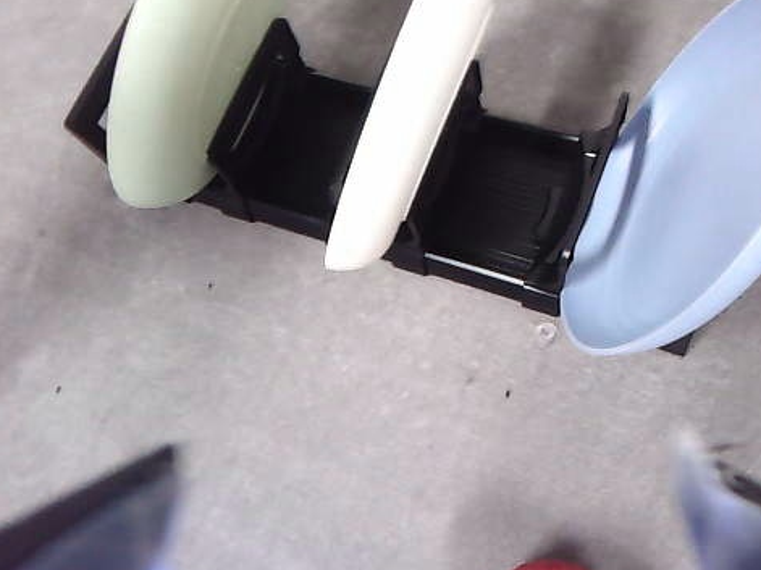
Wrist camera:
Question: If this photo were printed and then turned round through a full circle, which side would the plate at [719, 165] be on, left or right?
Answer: right

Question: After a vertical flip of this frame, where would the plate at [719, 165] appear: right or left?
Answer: right

